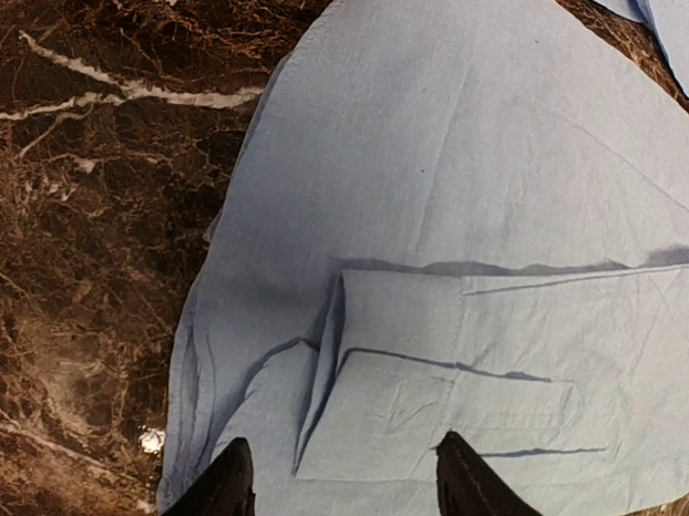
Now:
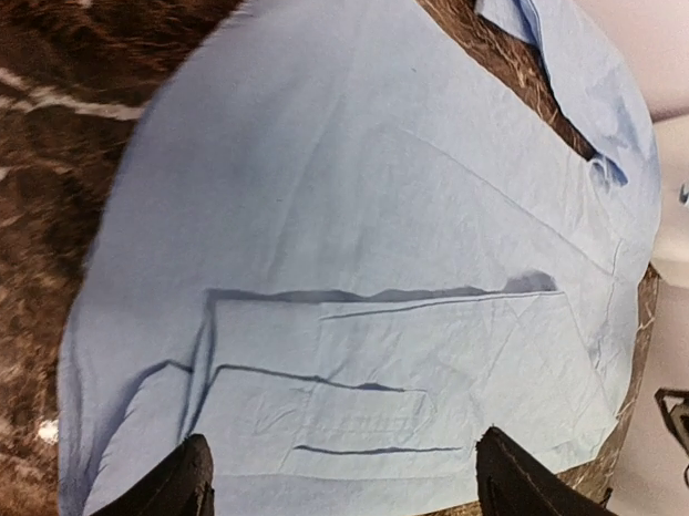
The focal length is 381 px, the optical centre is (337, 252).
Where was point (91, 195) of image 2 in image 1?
[184, 185]
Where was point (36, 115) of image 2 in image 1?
[127, 108]
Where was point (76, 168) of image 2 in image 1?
[168, 158]
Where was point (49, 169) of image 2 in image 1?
[140, 160]
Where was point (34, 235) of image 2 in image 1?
[123, 226]
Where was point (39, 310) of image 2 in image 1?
[124, 305]
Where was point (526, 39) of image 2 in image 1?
[635, 17]
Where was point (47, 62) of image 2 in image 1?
[136, 58]
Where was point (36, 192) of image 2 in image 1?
[125, 182]
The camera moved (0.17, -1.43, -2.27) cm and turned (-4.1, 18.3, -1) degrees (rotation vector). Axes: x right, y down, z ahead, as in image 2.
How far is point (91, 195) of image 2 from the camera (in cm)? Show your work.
In image 1: (184, 185)
Lens distortion: too large to triangulate
Estimated depth ≈ 14.2 cm
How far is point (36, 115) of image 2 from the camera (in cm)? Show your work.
In image 1: (127, 108)
Lens distortion: too large to triangulate
Estimated depth ≈ 12.5 cm
